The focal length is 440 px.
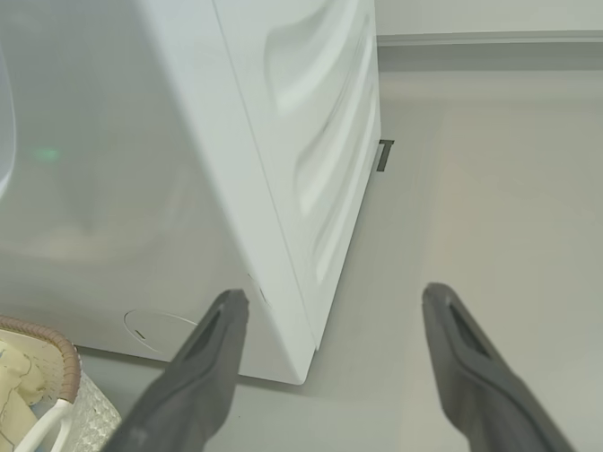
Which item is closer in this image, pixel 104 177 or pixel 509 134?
pixel 104 177

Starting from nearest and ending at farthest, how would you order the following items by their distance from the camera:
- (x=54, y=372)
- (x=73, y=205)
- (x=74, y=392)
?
(x=73, y=205)
(x=74, y=392)
(x=54, y=372)

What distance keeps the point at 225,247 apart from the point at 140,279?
0.10 meters

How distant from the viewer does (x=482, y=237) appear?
20.52 inches

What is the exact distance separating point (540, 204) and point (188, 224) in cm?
45.3

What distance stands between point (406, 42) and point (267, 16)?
19.67 inches

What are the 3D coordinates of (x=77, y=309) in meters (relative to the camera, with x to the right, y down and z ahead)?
(-0.207, 0.078, 0.423)

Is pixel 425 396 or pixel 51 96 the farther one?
pixel 425 396

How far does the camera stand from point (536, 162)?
0.59 m

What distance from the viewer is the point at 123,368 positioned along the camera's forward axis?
49.6 cm

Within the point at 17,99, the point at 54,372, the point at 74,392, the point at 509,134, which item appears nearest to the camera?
the point at 17,99

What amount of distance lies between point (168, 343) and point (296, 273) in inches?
5.91

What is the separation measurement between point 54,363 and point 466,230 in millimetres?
452

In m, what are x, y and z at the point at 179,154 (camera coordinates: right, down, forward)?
(-0.062, -0.036, 0.234)

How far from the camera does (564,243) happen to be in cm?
49.1

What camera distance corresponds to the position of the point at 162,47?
0.20 m

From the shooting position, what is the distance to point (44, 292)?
41.3 centimetres

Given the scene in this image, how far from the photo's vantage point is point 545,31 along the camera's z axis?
0.66 meters

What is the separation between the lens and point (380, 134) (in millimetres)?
653

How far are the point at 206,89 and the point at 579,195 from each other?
503 mm

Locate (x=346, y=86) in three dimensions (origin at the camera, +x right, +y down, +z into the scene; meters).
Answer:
(0.048, -0.145, 0.466)

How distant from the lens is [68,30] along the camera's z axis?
0.20m

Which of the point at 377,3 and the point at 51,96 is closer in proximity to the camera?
the point at 51,96
